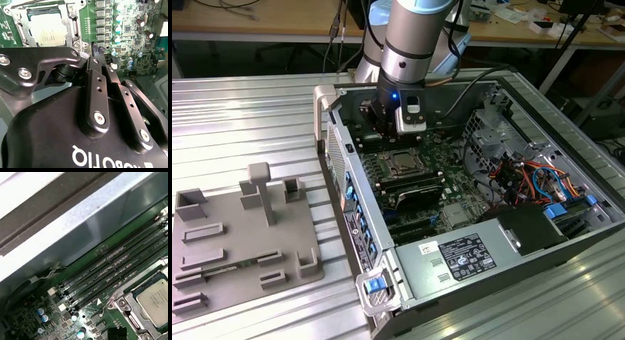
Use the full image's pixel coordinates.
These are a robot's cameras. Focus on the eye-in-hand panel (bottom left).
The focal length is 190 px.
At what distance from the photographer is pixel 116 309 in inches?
8.26

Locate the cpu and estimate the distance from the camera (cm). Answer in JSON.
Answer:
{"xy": [161, 299], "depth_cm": 19.7}

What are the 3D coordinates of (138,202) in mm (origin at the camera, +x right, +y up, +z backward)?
(46, 45, -157)

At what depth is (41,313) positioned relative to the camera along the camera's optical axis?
0.212 meters

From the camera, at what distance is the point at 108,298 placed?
212 millimetres

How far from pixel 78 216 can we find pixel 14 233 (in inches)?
0.94

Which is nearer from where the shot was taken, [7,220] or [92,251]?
[7,220]

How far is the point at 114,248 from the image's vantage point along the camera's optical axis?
212mm

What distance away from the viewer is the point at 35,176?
0.832ft

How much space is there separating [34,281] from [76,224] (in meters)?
0.126

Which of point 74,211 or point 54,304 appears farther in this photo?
point 54,304

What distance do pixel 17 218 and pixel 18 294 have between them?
0.409 ft

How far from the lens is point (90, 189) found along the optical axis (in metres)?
0.069

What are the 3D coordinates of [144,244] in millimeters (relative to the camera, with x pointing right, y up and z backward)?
(68, 13, -208)

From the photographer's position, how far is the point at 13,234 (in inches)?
2.78

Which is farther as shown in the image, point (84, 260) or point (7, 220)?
point (84, 260)

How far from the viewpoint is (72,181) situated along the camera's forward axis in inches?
2.70

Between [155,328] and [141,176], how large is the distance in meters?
0.177
